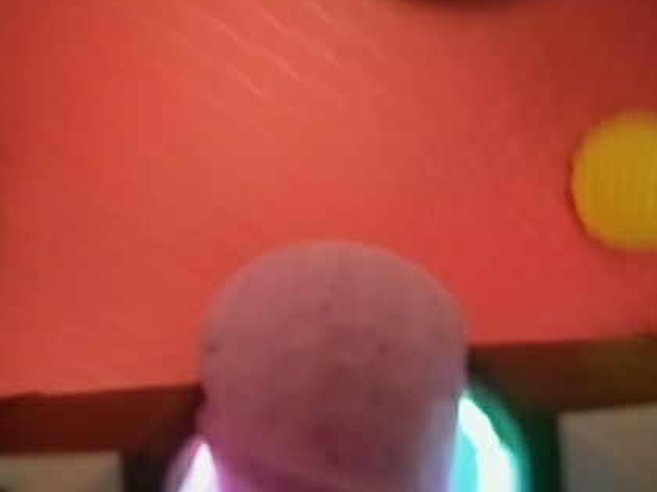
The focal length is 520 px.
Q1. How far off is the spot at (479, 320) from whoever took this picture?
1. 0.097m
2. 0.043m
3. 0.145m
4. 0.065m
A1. 3

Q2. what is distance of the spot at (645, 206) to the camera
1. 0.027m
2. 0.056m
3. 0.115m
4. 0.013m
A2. 3

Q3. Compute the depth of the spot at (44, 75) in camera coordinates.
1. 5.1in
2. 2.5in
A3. 1

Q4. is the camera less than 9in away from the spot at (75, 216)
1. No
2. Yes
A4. 2

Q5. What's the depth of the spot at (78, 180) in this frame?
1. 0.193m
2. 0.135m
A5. 2

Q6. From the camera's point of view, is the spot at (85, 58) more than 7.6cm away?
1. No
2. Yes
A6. 2

